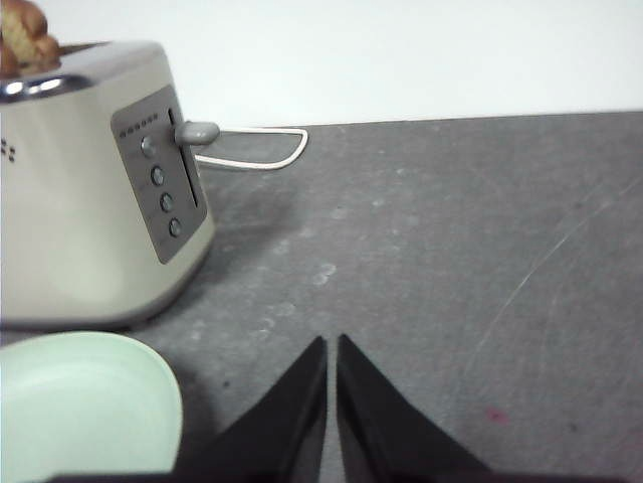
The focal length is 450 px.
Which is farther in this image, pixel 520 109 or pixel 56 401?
pixel 520 109

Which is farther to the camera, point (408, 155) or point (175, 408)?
point (408, 155)

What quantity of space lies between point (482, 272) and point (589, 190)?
181 millimetres

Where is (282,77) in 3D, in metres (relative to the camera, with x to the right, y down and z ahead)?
(-0.074, -0.256, 0.717)

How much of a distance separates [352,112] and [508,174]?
0.996 ft

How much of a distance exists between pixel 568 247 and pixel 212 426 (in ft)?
0.992

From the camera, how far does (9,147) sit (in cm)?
25.7

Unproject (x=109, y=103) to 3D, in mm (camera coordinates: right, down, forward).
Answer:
(-133, -82, 274)

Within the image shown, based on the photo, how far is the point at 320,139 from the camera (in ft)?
2.212

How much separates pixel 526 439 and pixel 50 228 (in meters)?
0.300

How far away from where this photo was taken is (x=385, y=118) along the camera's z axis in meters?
0.718

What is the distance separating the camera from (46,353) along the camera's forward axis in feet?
0.990

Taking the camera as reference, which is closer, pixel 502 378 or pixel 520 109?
pixel 502 378

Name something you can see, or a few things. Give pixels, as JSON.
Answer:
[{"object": "white cord", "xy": [269, 166]}]

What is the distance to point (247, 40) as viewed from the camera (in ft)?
2.287

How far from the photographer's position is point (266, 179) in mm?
567

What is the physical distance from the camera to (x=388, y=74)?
68.2 centimetres

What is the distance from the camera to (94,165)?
275mm
